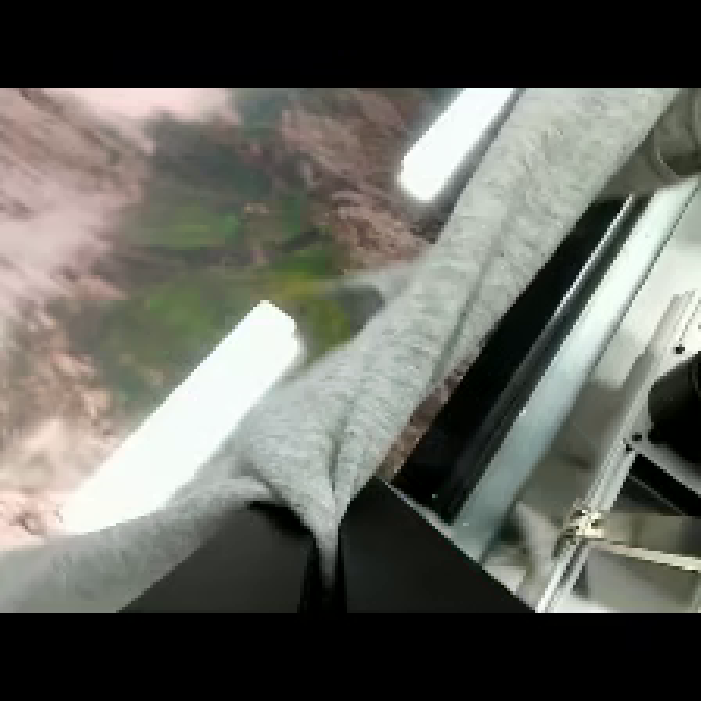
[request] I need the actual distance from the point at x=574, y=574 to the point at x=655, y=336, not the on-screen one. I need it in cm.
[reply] about 30.3 centimetres
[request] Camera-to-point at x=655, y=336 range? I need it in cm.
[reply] about 82.3 centimetres
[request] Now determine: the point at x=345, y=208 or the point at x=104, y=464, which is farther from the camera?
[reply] the point at x=345, y=208
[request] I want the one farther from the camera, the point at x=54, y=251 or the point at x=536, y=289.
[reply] the point at x=536, y=289
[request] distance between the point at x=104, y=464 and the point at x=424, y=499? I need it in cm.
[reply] about 28.6 centimetres
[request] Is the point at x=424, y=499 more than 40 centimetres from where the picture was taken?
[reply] yes
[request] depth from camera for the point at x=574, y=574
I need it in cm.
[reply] about 66.5 centimetres
